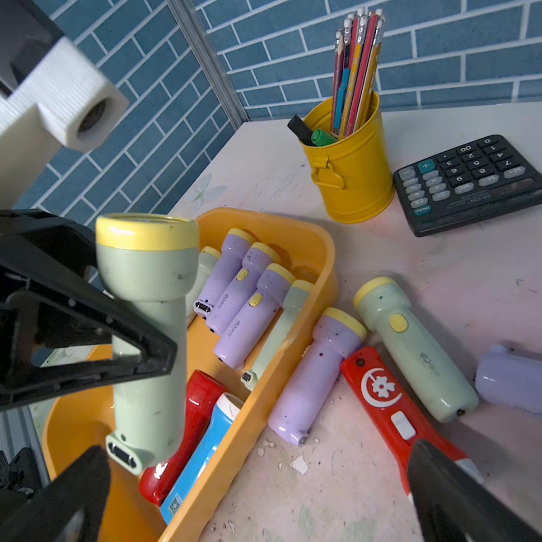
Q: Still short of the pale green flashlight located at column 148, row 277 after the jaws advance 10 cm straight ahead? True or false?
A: False.
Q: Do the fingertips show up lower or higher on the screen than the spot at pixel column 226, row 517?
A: Higher.
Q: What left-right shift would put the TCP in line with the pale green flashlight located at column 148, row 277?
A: Left by 4.3 cm.
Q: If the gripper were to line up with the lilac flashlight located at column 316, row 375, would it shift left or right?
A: Right.
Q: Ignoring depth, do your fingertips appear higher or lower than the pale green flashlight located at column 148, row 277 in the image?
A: Lower.
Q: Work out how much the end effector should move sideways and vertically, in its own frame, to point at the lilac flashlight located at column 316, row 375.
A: Right by 6.0 cm, down by 11.0 cm.
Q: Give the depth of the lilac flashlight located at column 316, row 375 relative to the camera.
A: 28.1 cm.
